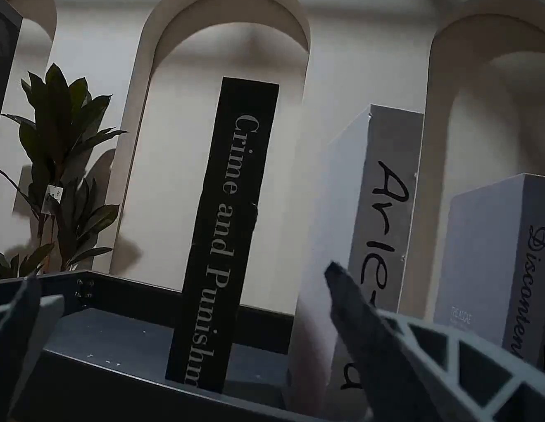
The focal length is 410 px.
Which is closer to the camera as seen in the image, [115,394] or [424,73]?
[115,394]

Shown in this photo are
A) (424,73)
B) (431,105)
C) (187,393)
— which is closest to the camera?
(187,393)

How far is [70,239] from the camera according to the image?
162.2 cm

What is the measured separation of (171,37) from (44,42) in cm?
77.4

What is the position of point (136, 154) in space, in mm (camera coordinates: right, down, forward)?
(-665, -278, 1937)

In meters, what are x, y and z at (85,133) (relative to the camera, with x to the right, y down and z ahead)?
(-0.827, -0.347, 1.684)

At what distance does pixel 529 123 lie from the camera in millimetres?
1819

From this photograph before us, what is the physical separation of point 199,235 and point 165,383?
0.099m

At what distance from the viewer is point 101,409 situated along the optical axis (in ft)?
0.816

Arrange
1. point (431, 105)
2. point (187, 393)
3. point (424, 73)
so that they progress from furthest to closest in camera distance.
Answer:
point (431, 105) > point (424, 73) > point (187, 393)

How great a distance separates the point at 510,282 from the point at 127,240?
1.830 meters

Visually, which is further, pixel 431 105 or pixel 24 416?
pixel 431 105

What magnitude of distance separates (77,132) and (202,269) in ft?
5.150

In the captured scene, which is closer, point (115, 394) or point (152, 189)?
point (115, 394)

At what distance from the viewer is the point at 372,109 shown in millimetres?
294

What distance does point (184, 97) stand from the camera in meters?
1.947

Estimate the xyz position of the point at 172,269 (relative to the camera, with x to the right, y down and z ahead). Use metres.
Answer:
(-0.460, 0.284, 1.874)

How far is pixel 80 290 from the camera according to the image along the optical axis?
22.95 inches

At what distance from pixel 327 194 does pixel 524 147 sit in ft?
5.919

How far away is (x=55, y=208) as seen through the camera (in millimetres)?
1576

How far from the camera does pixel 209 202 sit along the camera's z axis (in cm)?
27.3

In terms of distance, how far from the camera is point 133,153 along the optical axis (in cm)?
191.9

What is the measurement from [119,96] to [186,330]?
173.9 cm
